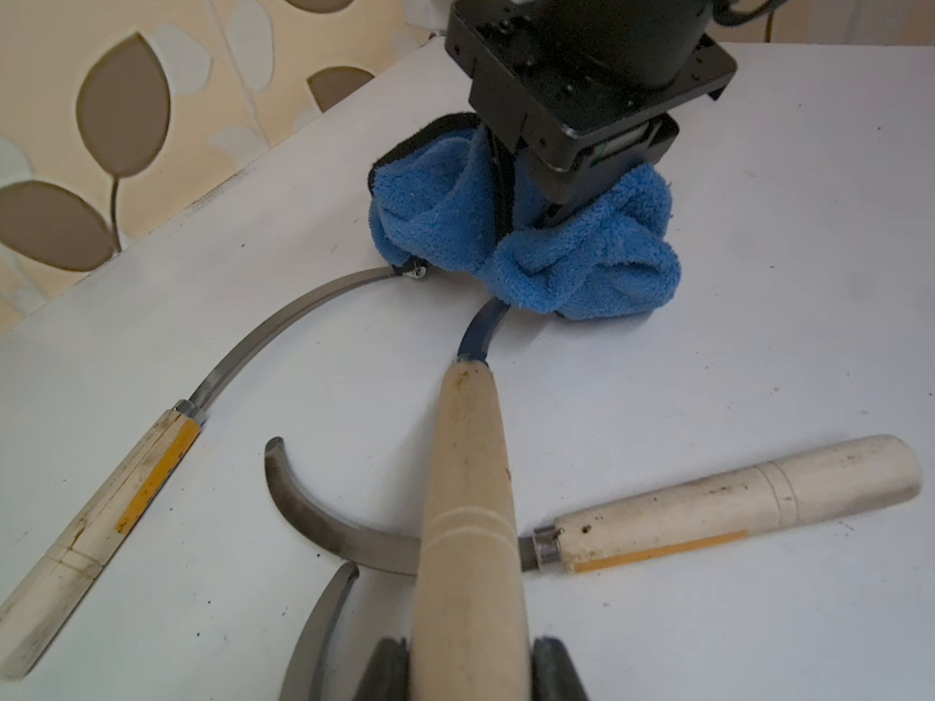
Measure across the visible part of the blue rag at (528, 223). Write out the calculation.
True span ≈ 16.2 cm
Opposite edges: (372, 188), (676, 257)
Span in the image = √((676 − 372)² + (257 − 188)²) = 312 px
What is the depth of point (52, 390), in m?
0.34
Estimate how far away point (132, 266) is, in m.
0.43
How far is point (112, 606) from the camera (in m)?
0.22
